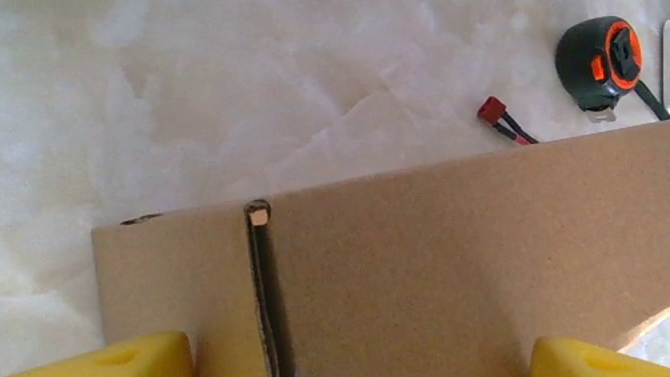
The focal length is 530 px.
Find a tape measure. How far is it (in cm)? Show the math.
Position in the image: (598, 52)
Endpoints: (569, 91), (637, 38)
Apparent span = sqrt((637 - 569)^2 + (91 - 38)^2) = 86 px
Real span: about 5.7 cm
Depth = focal length * real span / apparent span = 530 * 5.7 / 86 = 35.1 cm
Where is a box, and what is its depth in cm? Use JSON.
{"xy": [364, 317], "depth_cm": 7.7}
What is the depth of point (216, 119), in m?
0.221
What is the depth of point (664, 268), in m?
0.126
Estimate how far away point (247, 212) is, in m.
0.072
